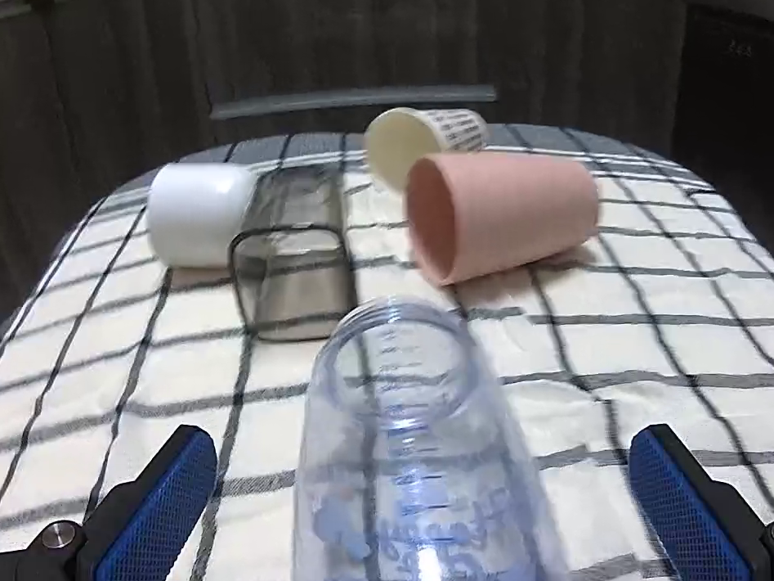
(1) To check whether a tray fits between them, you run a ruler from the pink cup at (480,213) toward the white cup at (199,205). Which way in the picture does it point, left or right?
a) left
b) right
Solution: a) left
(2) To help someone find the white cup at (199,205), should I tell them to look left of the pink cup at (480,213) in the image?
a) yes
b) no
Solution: a) yes
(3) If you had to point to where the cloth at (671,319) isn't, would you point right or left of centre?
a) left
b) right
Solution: a) left
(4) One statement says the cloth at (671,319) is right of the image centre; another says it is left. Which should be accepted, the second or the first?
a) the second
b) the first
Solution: b) the first
